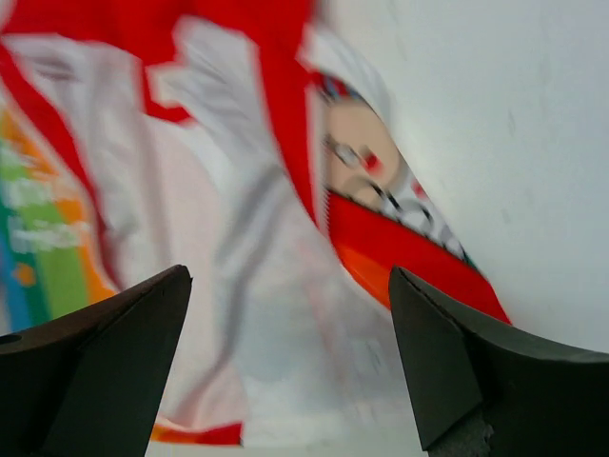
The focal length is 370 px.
(1) What's the range from the camera to the surface at [66, 109], in cm? Use a full sentence.
Solution: The camera's distance to the surface at [66, 109] comes out to 34.7 cm.
(2) What's the range from the camera to the surface at [409, 310], in cm? Use a full sentence.
Solution: The camera's distance to the surface at [409, 310] comes out to 12.4 cm.
(3) What's the range from the camera to the surface at [206, 227], in cm? Use a full sentence.
Solution: The camera's distance to the surface at [206, 227] comes out to 34.1 cm.
(4) What's the range from the camera to the surface at [470, 73], in cm? Use a full sentence.
Solution: The camera's distance to the surface at [470, 73] comes out to 29.5 cm.
